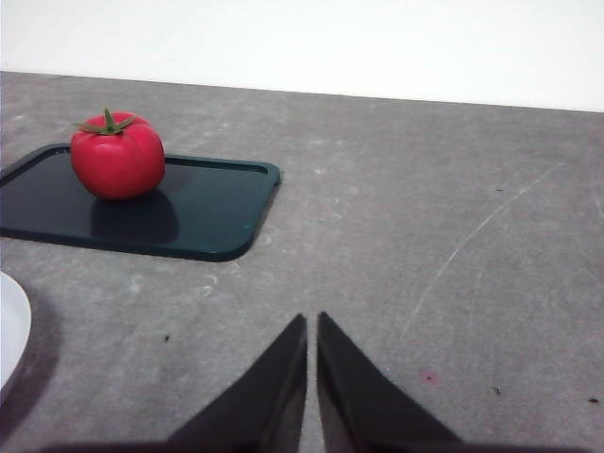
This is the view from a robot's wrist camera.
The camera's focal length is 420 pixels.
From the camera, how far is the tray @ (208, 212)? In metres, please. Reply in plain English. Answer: Seen from the camera, the tray @ (208, 212) lies at a depth of 0.377 m.
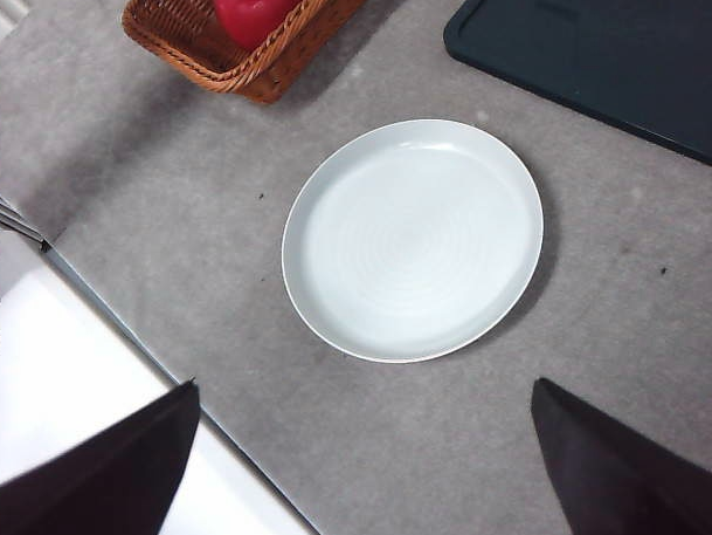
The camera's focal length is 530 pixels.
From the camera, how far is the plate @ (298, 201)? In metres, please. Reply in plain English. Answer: Seen from the camera, the plate @ (298, 201) lies at a depth of 0.406 m.
